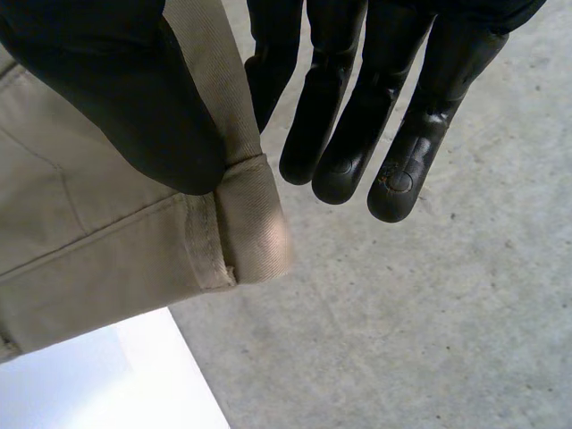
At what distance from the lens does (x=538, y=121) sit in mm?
633

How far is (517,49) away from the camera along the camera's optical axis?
640 mm

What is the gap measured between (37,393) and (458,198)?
707mm

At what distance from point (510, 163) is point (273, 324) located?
1.790 feet

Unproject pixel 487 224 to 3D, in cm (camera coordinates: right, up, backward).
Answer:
(37.8, -2.4, -64.7)

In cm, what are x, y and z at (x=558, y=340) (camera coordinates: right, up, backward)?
(49.3, -23.0, -62.5)

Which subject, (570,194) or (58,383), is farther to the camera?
(570,194)

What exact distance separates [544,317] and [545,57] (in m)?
0.471

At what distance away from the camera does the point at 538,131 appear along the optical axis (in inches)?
24.93

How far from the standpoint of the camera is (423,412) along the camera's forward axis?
0.663 metres

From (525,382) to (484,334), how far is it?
0.107 metres

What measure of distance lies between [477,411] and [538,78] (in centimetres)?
62.3

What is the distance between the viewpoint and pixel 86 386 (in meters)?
0.474

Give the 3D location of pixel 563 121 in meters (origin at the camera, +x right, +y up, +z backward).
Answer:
(0.504, 0.161, -0.627)

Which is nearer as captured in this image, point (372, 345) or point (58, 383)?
point (58, 383)

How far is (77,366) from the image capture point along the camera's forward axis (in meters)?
0.477

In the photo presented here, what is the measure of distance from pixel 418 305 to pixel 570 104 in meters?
0.453

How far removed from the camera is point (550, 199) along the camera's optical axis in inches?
24.77

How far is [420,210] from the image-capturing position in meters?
0.667

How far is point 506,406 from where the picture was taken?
0.638 meters
